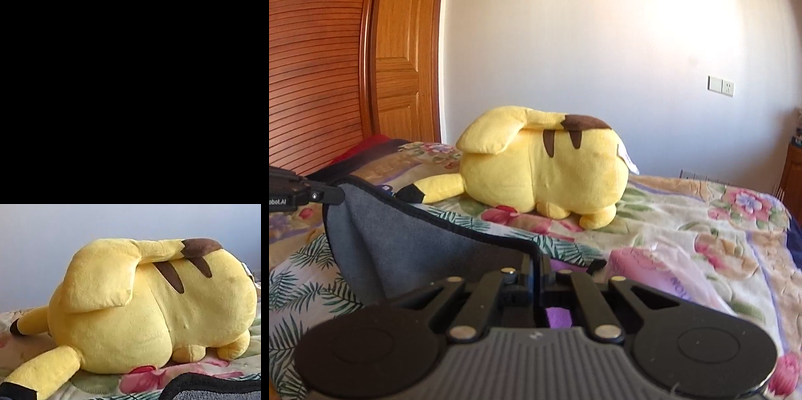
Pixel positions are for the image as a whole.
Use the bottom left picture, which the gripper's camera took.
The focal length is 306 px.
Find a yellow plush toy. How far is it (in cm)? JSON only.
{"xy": [154, 308], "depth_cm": 49.4}
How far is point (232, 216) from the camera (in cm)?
143.7
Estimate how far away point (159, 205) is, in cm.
135.6
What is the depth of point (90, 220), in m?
1.329
